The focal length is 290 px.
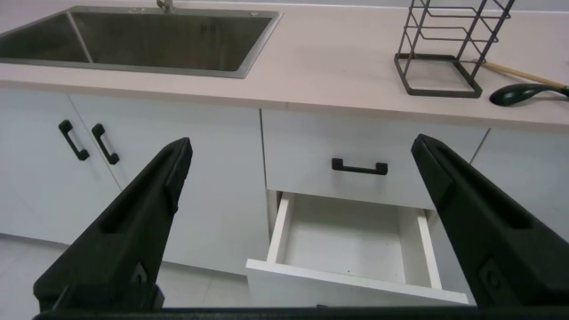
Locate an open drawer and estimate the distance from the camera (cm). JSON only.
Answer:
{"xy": [346, 244], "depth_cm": 73.5}

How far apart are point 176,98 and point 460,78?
50.0 cm

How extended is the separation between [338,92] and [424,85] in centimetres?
15.1

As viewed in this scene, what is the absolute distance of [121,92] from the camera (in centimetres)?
51.2

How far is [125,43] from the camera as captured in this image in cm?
93.4

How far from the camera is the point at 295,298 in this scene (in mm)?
565

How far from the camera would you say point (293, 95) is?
482 millimetres

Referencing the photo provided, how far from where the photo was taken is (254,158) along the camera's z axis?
58.3cm

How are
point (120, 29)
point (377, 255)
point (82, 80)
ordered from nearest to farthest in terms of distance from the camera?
point (82, 80) → point (377, 255) → point (120, 29)

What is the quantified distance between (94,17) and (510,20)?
121.2 cm

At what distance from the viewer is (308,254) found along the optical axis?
71.4cm

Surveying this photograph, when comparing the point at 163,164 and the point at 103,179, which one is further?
the point at 103,179

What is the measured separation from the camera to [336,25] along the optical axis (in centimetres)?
76.2

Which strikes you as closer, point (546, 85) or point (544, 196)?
point (546, 85)

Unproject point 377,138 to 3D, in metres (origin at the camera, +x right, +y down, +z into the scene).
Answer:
(0.161, -0.045, 0.505)

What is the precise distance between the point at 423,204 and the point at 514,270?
57.5cm

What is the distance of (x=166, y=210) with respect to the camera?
104mm

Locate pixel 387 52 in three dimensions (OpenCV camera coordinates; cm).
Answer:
(22.0, -24.0, 62.2)
